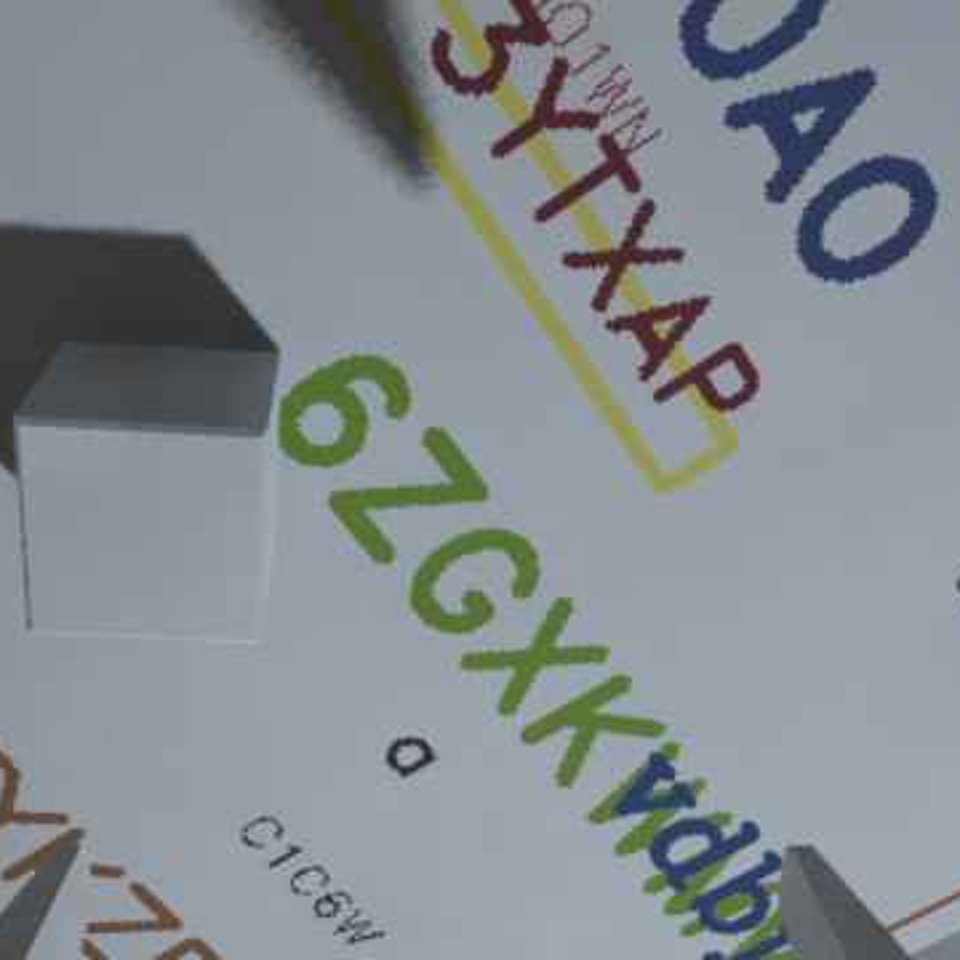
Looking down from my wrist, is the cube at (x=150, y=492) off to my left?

yes

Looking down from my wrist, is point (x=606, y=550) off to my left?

no

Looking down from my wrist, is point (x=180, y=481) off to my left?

yes

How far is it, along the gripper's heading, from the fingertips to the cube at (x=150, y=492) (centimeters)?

6.1cm

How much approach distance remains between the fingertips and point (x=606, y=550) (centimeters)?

10.3cm

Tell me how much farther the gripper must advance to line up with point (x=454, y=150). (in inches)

4.0in

